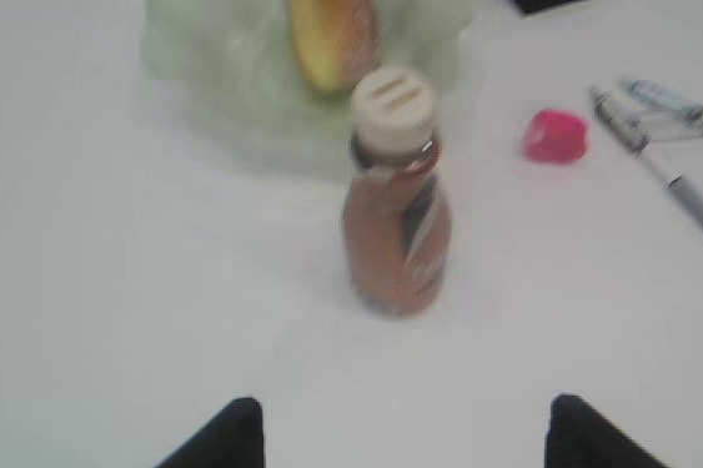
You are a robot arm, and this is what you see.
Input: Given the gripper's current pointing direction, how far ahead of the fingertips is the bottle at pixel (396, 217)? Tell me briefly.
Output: The approach-axis offset between the TCP and the bottle at pixel (396, 217) is 6.7 inches.
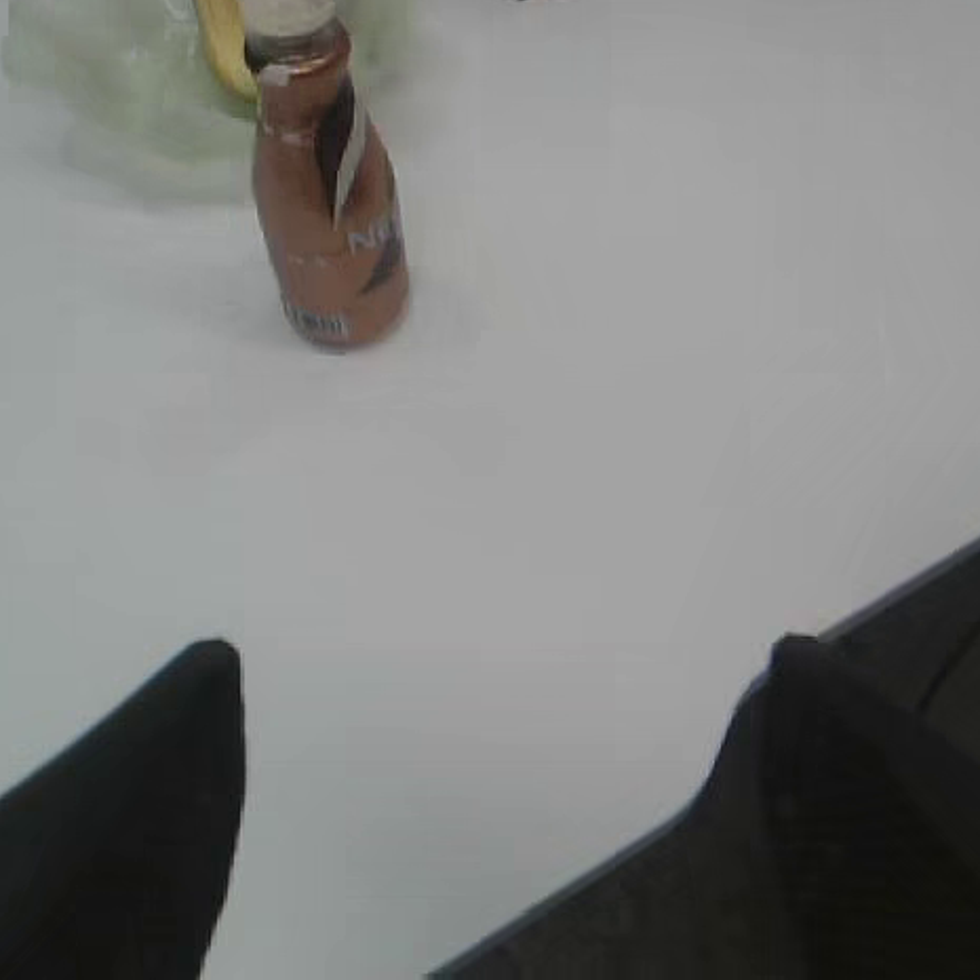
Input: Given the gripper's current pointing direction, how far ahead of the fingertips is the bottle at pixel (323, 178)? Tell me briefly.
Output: The approach-axis offset between the TCP and the bottle at pixel (323, 178) is 12.0 inches.
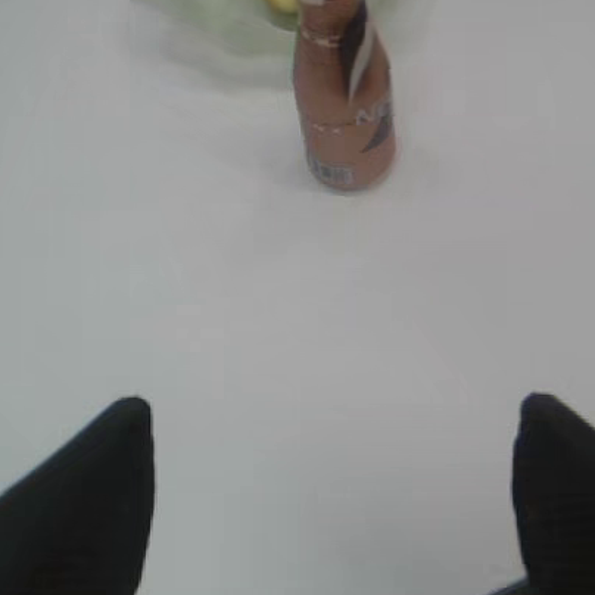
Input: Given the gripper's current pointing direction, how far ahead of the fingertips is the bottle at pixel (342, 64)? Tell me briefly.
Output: The approach-axis offset between the TCP and the bottle at pixel (342, 64) is 11.9 inches.
